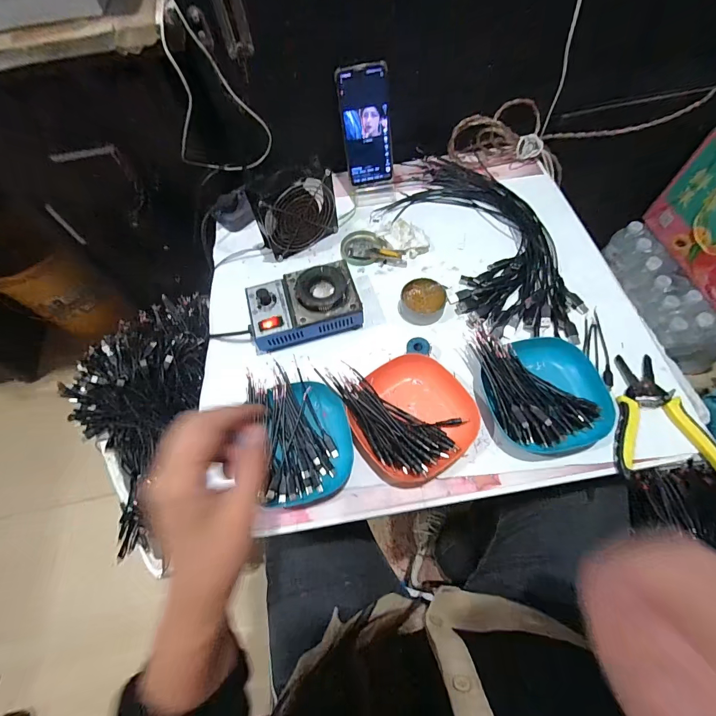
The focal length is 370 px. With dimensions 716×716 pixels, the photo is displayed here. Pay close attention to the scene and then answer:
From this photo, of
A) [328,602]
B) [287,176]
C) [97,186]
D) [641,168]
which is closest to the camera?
[328,602]

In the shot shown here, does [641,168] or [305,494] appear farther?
[641,168]

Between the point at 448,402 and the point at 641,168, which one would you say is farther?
the point at 641,168

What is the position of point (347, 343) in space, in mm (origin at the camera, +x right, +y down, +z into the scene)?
(-15, -21, 517)

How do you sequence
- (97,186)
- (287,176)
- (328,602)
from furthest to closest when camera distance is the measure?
(97,186)
(287,176)
(328,602)

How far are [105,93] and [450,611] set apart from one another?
0.77m

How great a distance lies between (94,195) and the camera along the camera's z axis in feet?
2.13

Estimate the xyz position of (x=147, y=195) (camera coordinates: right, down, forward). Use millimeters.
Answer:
(-354, -275, 623)

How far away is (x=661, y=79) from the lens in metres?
0.70

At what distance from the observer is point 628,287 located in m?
0.94

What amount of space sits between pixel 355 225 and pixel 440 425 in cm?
36.3

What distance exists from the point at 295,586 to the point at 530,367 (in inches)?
16.67

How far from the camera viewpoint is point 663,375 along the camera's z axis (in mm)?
469

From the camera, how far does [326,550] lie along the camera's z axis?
495mm

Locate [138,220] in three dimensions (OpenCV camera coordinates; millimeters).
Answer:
(-383, -241, 647)

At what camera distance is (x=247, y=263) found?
59.0cm

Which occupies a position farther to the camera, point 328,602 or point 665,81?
point 665,81

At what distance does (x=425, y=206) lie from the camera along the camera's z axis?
2.058 ft

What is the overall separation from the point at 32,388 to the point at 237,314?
3.151 feet

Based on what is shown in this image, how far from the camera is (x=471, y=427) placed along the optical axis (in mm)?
441

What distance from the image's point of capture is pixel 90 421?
752 millimetres

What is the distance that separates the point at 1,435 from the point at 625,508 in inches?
58.21

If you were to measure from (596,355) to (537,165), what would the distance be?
377mm
